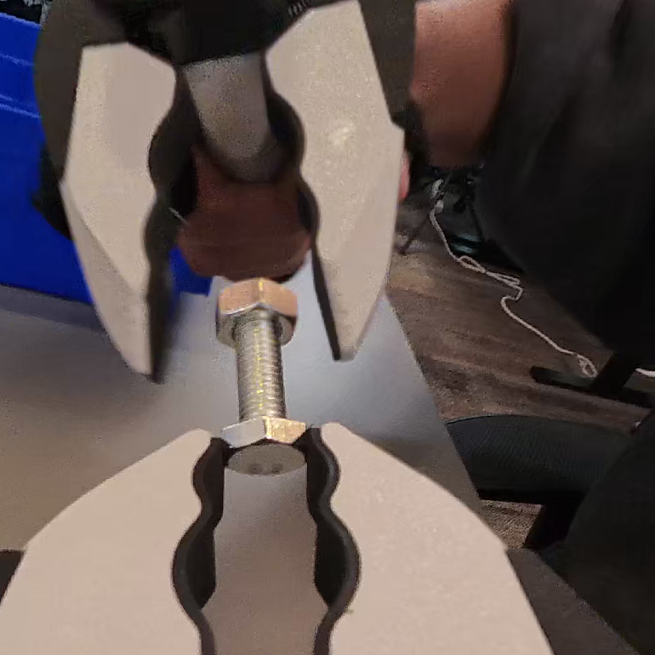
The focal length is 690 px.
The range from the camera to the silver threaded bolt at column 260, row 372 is 0.144 m.
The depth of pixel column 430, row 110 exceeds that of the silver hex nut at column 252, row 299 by 0.224 m.
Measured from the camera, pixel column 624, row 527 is 0.378 m away.
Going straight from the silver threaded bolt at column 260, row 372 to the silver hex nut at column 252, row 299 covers 0.017 m.
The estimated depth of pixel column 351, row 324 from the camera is 0.161 m.
